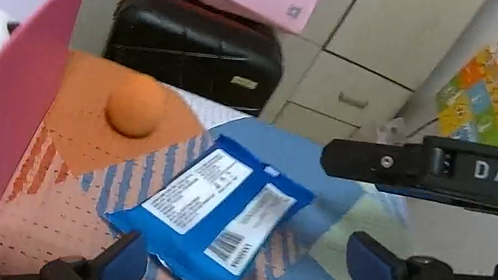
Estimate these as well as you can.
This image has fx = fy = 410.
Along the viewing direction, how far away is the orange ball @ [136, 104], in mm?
269 mm
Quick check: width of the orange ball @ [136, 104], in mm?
40 mm
